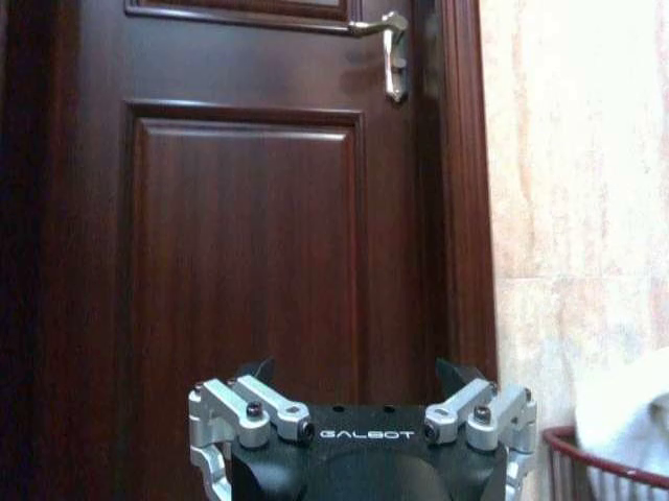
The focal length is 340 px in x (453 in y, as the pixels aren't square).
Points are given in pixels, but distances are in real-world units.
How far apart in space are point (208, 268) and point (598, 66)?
2.717 ft

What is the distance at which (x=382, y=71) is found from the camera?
715 mm

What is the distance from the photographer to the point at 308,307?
65.6 centimetres

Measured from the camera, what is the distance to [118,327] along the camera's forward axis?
0.60 m

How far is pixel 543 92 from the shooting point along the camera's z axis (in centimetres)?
65.9

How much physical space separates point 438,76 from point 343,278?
338mm

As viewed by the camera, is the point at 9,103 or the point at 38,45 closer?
the point at 9,103

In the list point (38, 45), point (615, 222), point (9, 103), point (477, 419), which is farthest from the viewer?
point (615, 222)

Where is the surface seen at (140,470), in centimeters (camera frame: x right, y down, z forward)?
(-34.9, 28.2, 58.8)

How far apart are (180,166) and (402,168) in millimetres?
435

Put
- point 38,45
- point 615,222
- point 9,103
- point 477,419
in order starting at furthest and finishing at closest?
point 615,222 → point 38,45 → point 9,103 → point 477,419

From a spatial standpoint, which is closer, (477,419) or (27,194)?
(477,419)

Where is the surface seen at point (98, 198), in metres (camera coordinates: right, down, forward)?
(-0.432, -0.075, 0.603)

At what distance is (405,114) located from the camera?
2.346 ft

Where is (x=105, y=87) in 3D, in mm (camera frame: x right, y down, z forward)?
(-432, -230, 618)

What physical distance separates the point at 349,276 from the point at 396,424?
21.17 inches

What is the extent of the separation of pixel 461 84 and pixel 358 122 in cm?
20.3

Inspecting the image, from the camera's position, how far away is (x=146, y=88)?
2.071 ft

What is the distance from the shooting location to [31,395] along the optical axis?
548 mm

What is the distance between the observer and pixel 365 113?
2.302 ft

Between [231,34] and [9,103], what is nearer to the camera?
[9,103]

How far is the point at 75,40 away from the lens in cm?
61.5

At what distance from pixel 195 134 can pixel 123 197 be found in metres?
0.15
